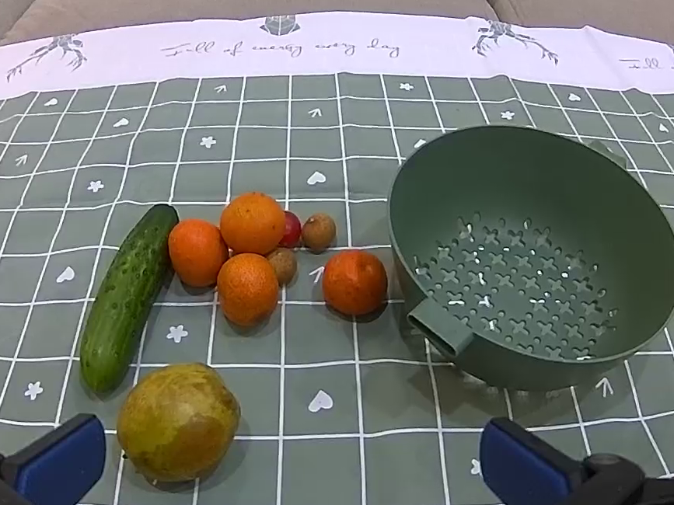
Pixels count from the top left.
- distance from the cucumber @ (137,273) to the large yellow-green fruit @ (179,416): 128 mm
- farther from viewpoint the green colander vs the large yellow-green fruit: The green colander
- gripper opening for the cucumber: 36 mm
